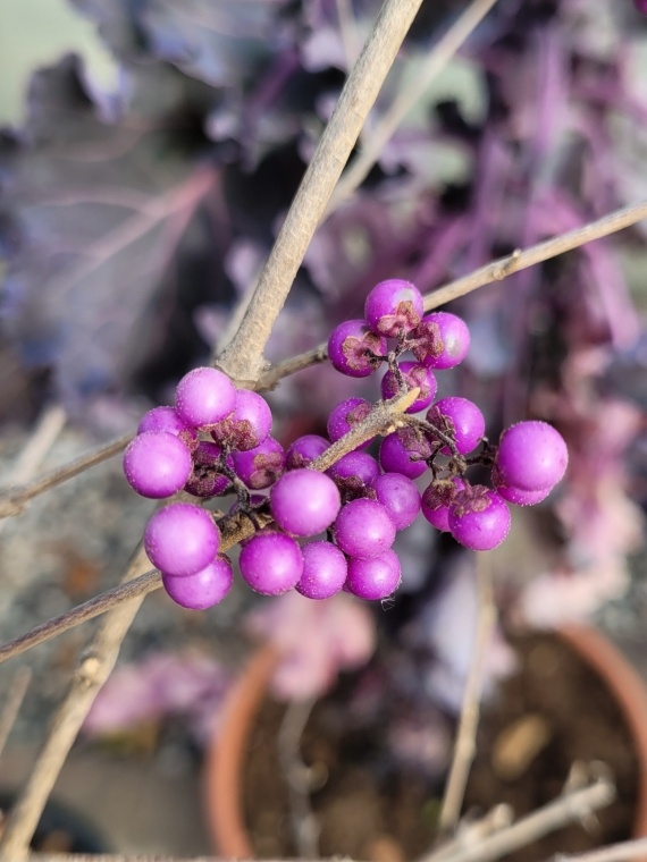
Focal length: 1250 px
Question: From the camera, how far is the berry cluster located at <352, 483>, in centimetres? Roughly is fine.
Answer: Approximately 6 cm

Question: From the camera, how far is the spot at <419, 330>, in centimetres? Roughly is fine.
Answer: Approximately 7 cm

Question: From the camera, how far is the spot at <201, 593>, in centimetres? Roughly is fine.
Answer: Approximately 6 cm

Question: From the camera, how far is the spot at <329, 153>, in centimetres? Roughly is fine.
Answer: Approximately 7 cm

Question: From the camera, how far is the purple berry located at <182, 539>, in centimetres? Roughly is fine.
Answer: Approximately 6 cm

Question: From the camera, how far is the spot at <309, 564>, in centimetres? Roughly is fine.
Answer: Approximately 6 cm

